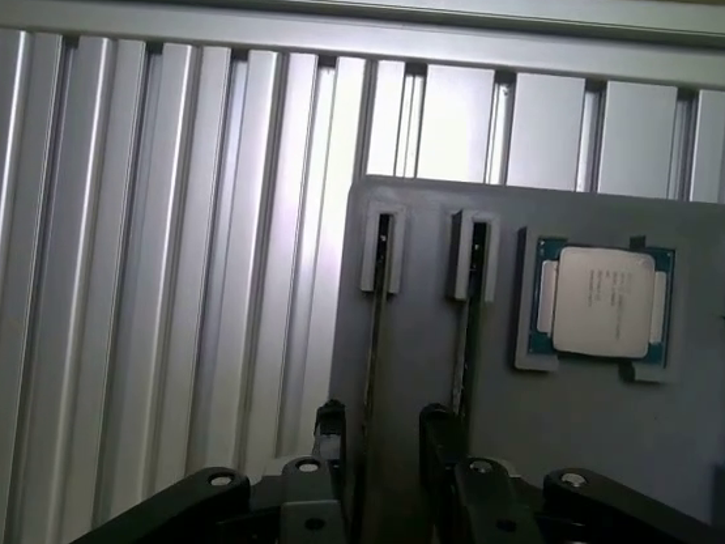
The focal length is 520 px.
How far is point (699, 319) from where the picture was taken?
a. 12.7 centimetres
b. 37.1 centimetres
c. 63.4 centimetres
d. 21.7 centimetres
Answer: d.
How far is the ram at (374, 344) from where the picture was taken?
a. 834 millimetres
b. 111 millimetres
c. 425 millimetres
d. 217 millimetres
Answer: d.
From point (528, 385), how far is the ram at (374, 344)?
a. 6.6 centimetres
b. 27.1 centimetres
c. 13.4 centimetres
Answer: a.
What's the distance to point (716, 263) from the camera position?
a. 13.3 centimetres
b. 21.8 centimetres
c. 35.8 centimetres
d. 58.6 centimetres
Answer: b.
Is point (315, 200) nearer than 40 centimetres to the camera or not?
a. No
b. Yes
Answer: b.
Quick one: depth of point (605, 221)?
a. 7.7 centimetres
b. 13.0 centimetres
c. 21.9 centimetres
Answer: c.
